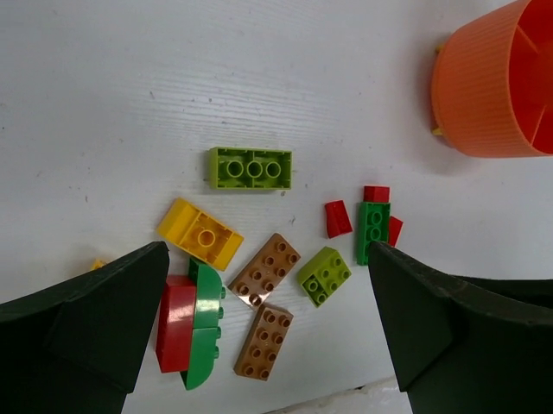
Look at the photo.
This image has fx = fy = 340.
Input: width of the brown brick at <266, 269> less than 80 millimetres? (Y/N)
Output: Y
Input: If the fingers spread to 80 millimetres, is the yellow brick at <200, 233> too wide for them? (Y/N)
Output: N
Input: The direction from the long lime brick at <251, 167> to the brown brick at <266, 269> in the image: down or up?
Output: down
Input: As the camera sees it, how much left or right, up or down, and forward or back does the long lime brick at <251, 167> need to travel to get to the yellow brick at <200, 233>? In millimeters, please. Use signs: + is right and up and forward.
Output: (-35, -52, -25)
